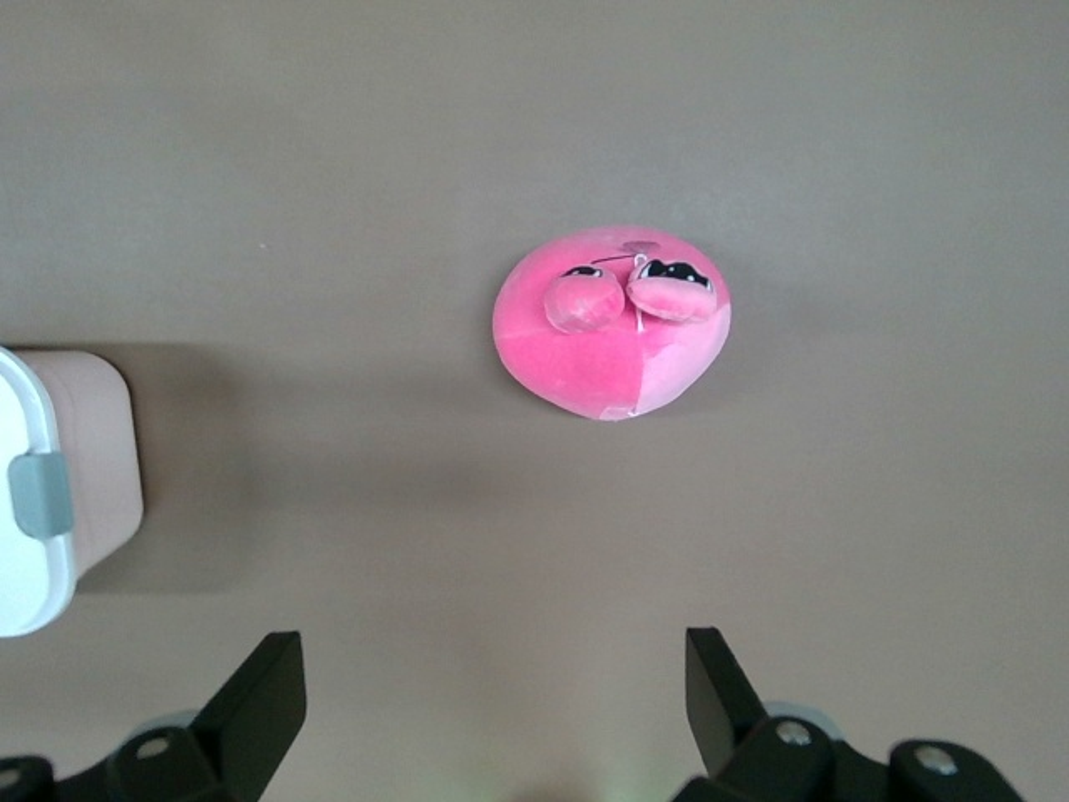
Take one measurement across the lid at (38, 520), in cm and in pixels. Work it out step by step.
True size ≈ 20.0 cm
Endpoints: (38, 380), (38, 629)
Size in pixels = 629 - 380 = 249 px
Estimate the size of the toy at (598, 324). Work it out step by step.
True size ≈ 18.5 cm
Endpoints: (493, 324), (729, 324)
Size in pixels = 729 - 493 = 236 px
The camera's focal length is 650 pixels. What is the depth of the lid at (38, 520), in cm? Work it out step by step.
Distance = focal length * true size / size in pixels = 650 * 20.0 / 249 = 52.2 cm
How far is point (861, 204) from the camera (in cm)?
56.4
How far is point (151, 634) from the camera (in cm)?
67.4
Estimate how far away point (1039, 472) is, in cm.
59.9
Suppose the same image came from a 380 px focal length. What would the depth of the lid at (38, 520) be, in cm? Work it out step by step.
Distance = focal length * true size / size in pixels = 380 * 20.0 / 249 = 30.5 cm
